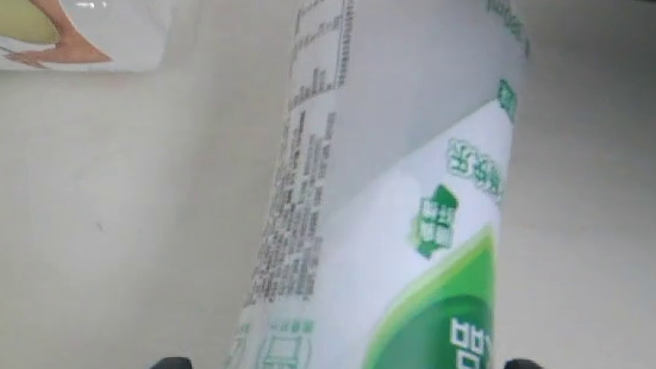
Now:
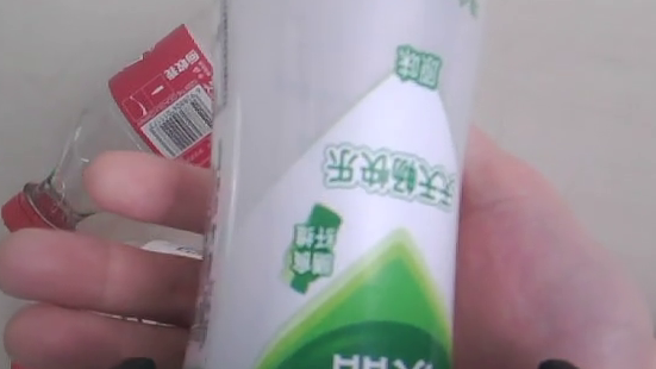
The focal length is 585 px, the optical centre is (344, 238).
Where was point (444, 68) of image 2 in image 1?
moved
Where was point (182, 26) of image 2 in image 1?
out of view
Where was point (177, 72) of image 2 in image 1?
out of view
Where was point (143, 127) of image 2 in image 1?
out of view
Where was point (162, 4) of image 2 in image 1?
out of view
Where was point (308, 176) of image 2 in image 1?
moved
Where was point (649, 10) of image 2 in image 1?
out of view
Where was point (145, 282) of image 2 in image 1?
out of view
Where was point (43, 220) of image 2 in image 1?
out of view
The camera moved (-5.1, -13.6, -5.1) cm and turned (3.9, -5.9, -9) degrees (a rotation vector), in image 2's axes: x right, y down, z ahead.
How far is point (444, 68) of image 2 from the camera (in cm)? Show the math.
Same point in image 1: it moved, so can't triangulate
Depth by eye ≈ 10.2 cm
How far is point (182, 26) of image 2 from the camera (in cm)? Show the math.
Same point in image 1: out of view, so can't triangulate
Depth by eye ≈ 26.9 cm
